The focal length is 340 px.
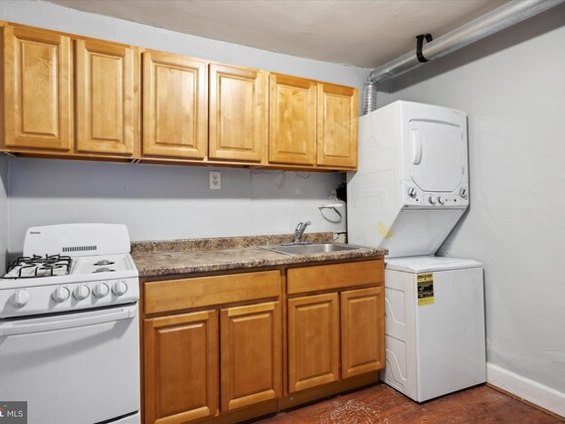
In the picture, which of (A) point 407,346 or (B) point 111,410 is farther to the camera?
(A) point 407,346

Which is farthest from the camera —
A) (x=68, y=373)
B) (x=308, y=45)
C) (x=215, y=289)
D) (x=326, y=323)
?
(x=308, y=45)

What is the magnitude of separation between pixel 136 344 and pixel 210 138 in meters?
1.25

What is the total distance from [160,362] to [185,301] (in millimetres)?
318

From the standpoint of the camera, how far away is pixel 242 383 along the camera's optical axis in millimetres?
1895

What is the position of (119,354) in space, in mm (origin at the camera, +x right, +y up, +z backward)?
(-732, -642, -1521)

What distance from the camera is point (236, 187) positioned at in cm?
261

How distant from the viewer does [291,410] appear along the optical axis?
2.10 metres

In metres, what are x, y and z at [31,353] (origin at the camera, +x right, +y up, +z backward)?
(-1.02, -0.57, -1.36)

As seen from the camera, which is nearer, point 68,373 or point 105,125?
point 68,373

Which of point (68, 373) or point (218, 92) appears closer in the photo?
point (68, 373)

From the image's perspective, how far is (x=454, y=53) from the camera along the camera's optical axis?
267 cm

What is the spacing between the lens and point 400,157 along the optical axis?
234 centimetres

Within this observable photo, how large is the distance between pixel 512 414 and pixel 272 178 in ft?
7.13

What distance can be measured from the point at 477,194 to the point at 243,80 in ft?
6.12

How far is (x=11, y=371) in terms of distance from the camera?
134cm

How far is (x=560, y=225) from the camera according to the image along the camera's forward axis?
204 cm

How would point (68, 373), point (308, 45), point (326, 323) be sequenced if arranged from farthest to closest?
point (308, 45) > point (326, 323) > point (68, 373)

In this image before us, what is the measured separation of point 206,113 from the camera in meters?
2.14

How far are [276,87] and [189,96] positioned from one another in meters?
0.61

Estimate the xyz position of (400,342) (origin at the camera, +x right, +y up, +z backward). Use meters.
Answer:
(0.79, -0.87, -2.30)

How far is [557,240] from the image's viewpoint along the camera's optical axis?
2057mm

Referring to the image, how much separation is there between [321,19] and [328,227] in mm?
1590
